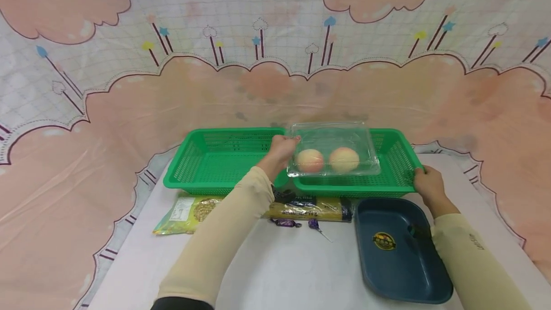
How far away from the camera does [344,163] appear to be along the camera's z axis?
1.757 feet

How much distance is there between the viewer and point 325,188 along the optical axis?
25.08 inches

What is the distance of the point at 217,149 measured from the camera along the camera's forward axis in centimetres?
80.6

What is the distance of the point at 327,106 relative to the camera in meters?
0.66

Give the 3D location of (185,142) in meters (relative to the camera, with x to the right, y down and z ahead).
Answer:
(-0.287, -0.044, 0.702)

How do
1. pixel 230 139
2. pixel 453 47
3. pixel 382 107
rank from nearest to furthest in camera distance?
pixel 453 47 → pixel 382 107 → pixel 230 139

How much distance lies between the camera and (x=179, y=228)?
1.919ft

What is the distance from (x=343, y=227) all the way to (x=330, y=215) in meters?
0.04

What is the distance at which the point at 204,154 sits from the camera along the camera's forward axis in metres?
0.79

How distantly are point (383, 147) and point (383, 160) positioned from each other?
0.167 feet

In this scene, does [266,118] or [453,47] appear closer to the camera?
[453,47]

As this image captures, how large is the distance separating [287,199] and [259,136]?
1.221 feet

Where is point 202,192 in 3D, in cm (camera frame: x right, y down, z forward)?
(-21.9, 12.3, 65.8)

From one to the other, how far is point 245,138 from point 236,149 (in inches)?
2.41

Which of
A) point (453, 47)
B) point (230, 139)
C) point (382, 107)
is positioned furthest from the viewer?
point (230, 139)

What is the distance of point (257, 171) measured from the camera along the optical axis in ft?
1.41

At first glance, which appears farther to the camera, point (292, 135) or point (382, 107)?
point (382, 107)

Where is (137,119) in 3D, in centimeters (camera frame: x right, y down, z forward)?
(-38.9, -11.1, 62.0)

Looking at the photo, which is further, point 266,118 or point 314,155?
point 266,118

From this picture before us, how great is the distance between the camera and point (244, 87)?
0.62 meters

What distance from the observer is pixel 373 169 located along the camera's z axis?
0.53 metres

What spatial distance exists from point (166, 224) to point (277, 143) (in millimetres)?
387

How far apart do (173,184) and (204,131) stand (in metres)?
0.23
